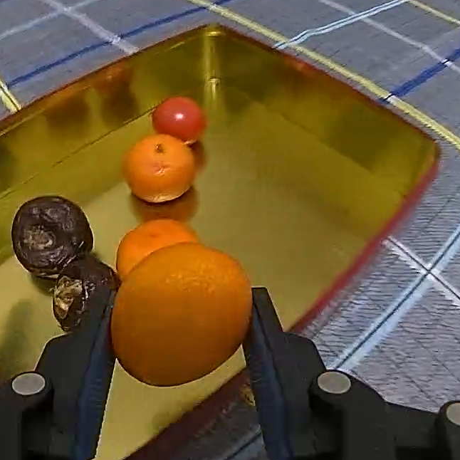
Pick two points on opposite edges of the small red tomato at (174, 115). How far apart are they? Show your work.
Physical span: about 3.1 cm
Edge pixels: (155, 108), (204, 128)
Apparent span = sqrt((204 - 155)^2 + (128 - 108)^2) = 53 px
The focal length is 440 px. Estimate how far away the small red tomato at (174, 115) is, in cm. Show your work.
Depth = focal length * physical span / apparent span = 440 * 3.1 / 53 = 25.7 cm
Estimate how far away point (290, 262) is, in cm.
20.9
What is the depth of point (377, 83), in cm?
31.0
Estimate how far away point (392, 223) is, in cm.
16.3
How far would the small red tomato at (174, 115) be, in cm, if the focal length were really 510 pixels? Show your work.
Depth = focal length * physical span / apparent span = 510 * 3.1 / 53 = 29.8 cm
